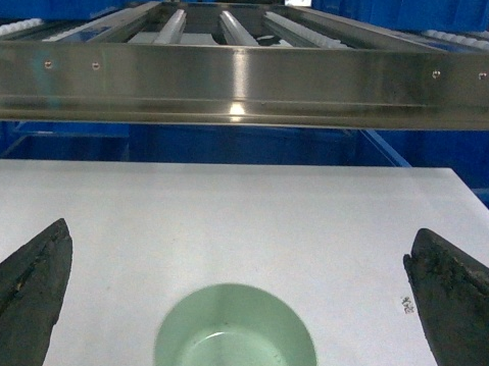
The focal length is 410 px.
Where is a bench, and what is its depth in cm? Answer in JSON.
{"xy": [175, 209], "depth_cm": 51.3}
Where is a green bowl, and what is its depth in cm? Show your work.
Location: (234, 349)
Opposite edges: (158, 332), (308, 332)
Apparent span = 308 - 158 = 150 px
Actual span ~ 11.6 cm
Depth = focal length * actual span / apparent span = 410 * 11.6 / 150 = 31.7 cm
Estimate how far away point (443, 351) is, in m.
0.088
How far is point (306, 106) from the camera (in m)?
0.541
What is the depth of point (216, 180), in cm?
57.0
